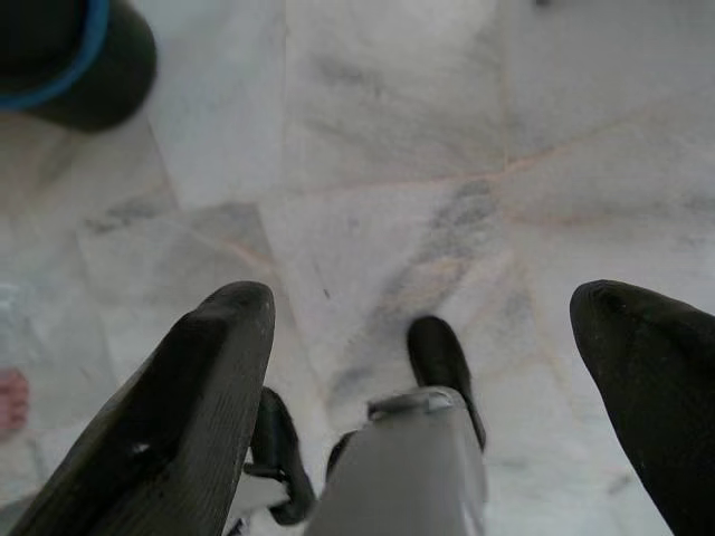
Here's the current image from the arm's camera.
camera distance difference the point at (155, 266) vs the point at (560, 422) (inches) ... 5.0
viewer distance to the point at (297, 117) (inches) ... 26.2
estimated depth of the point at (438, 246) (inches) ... 24.7
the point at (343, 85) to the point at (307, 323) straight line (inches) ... 13.8
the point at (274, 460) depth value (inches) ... 22.5
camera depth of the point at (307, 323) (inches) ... 26.2
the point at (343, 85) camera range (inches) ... 25.7
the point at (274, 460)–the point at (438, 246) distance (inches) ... 13.9
